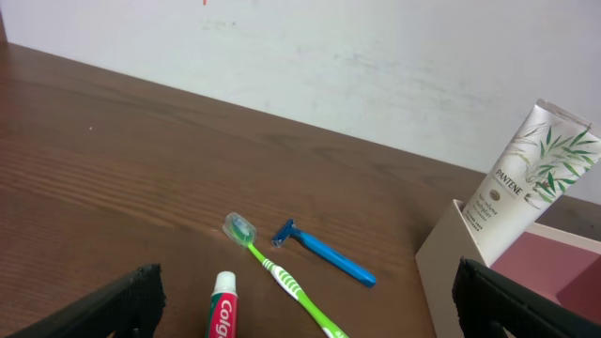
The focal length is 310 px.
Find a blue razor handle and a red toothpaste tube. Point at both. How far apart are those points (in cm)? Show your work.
Blue razor handle: at (314, 244), depth ≈ 32.6 cm
Red toothpaste tube: at (223, 297), depth ≈ 23.9 cm
Difference across the image ≈ 7.7 cm
Depth difference = 32.6 - 23.9 = 8.7 cm
Distance = √(difference across the image² + depth difference²) = √(7.7² + 8.7²) = 11.6 cm
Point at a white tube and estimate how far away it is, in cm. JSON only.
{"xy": [551, 151], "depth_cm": 23.8}
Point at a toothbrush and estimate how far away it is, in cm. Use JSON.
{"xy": [238, 229], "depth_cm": 31.5}
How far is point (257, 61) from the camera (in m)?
0.562
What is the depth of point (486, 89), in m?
0.565
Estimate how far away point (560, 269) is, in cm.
35.2
